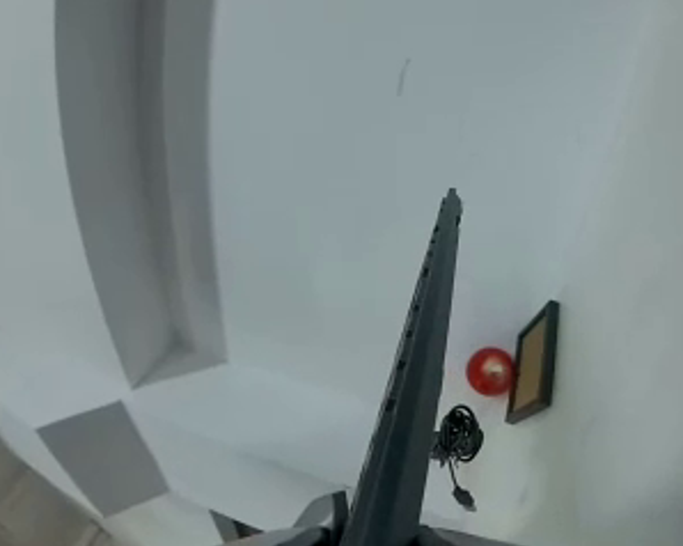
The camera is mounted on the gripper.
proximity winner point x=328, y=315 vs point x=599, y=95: point x=599, y=95
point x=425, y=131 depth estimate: 448 millimetres
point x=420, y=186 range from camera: 477 millimetres
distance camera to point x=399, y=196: 490 millimetres
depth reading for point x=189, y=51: 496 millimetres
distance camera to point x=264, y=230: 578 millimetres
